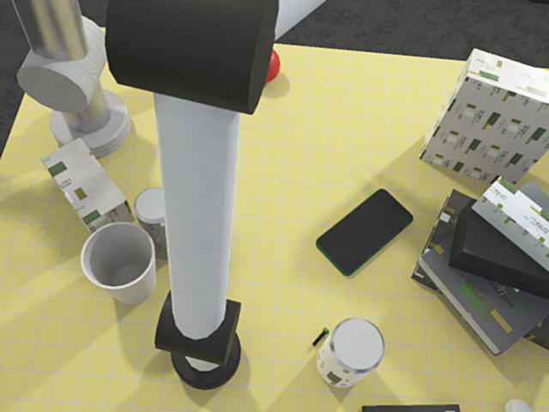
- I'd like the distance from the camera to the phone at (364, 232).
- approximately 79.4cm
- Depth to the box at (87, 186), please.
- approximately 73.3cm
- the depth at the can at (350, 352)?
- approximately 59.4cm
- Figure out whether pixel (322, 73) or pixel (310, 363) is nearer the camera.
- pixel (310, 363)
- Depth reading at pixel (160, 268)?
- approximately 75.4cm
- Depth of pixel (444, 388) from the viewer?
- approximately 70.0cm
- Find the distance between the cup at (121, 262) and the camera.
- approximately 73.5cm
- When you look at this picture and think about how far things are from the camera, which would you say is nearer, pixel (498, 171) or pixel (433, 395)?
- pixel (433, 395)
